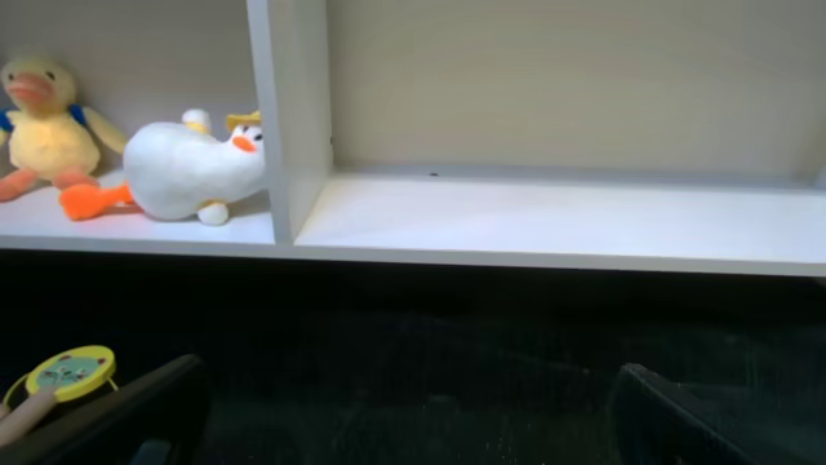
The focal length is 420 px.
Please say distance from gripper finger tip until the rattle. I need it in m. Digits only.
0.311

